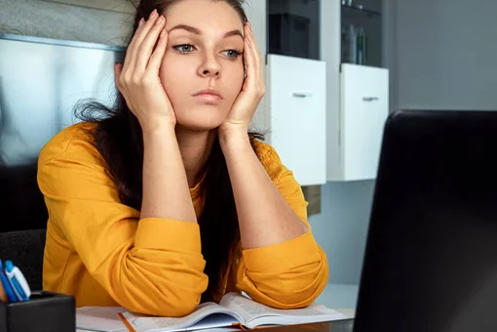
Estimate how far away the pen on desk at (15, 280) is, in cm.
65.4
